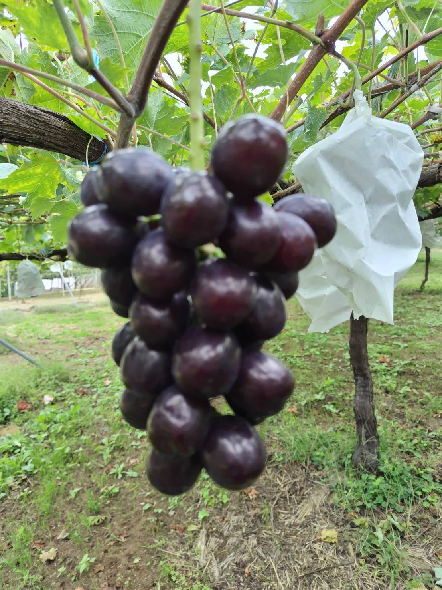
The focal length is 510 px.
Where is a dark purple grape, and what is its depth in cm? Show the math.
Location: (250, 155)
Endpoints: (232, 191), (266, 118)
Span in the image = √((266 - 232)² + (191 - 118)²) = 81 px
Real span ≈ 3.2 cm
Distance = focal length · real span / span in the image = 510 · 3.2 / 81 = 20.1 cm
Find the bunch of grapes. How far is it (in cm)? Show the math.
Location: (201, 295)
Endpoints: (186, 489), (227, 124)
Span in the image = √((227 - 186)² + (489 - 124)²) = 367 px
Real span ≈ 15.5 cm
Distance = focal length · real span / span in the image = 510 · 15.5 / 367 = 21.5 cm
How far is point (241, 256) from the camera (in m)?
0.21
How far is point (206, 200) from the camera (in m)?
0.20
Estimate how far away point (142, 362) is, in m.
0.22
